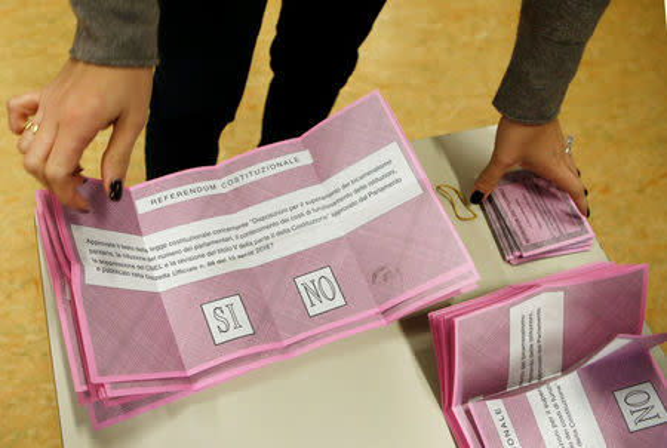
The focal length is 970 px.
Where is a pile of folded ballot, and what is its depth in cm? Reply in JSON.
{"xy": [245, 261], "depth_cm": 81.3}
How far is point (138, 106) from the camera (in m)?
0.725
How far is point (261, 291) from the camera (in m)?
0.806
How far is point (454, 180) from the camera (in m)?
0.930
